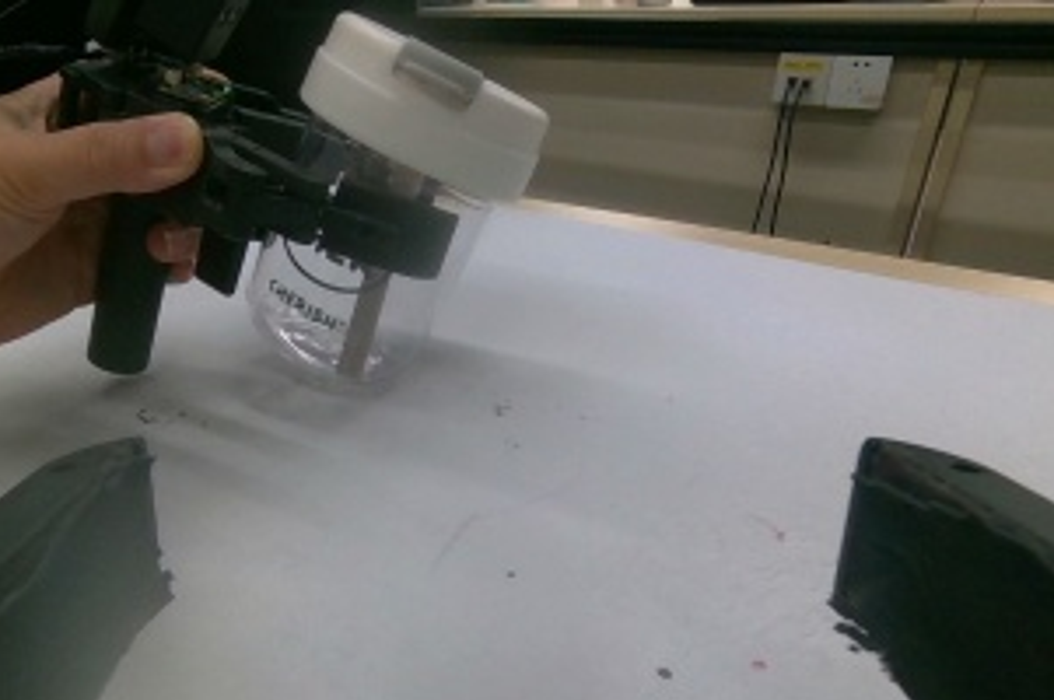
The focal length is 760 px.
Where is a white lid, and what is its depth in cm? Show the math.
Location: (397, 96)
Endpoints: (316, 55), (535, 165)
Size in the image = √((535 − 316)² + (165 − 55)²) = 245 px
Real size ≈ 7.6 cm
Depth = focal length × real size ÷ size in the image = 760 × 7.6 ÷ 245 = 23.6 cm
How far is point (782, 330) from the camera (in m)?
0.332
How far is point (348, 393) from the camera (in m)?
0.295
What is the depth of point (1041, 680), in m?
0.067
